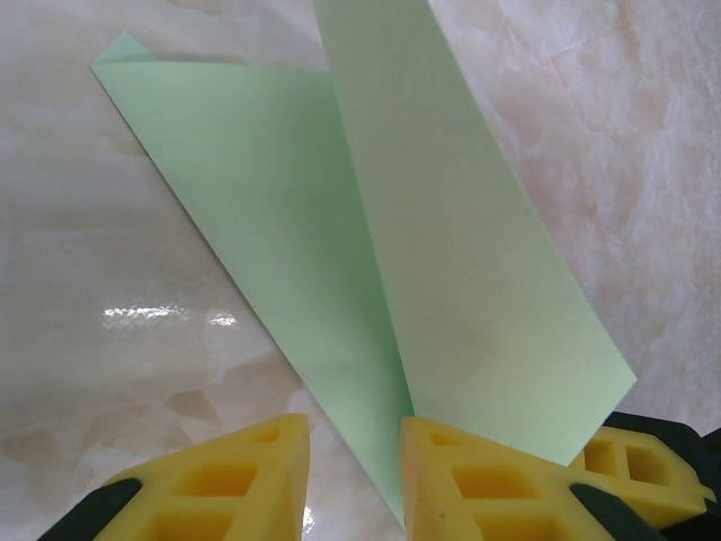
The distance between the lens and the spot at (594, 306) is 0.250 metres.
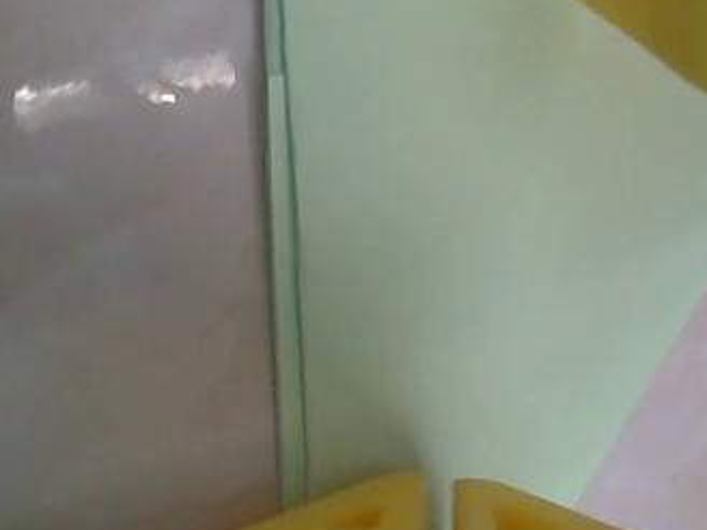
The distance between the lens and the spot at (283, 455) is 0.089 metres.
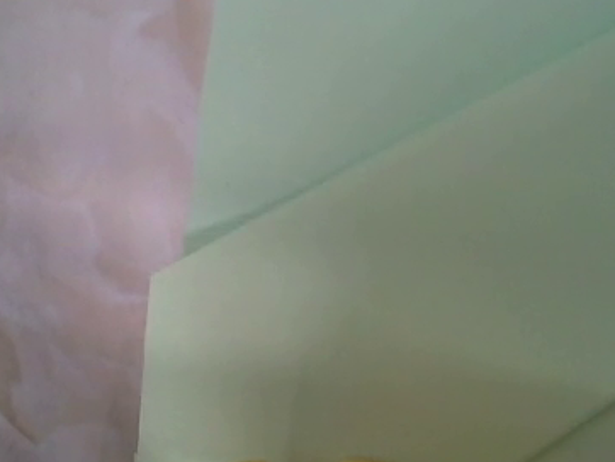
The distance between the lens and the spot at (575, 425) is 0.068 metres.
